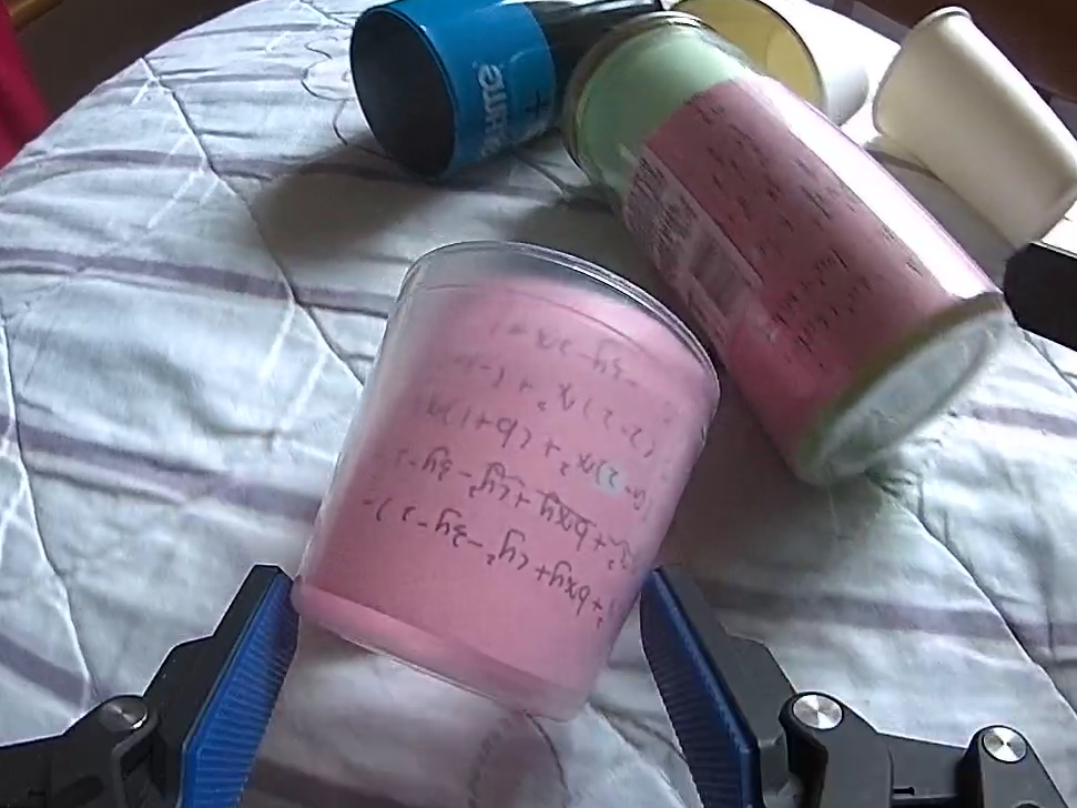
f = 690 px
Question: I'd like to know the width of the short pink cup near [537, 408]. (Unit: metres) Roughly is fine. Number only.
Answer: 0.06

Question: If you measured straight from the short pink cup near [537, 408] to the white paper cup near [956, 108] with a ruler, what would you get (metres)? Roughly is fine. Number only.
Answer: 0.23

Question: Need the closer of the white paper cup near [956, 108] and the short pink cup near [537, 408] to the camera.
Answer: short pink cup

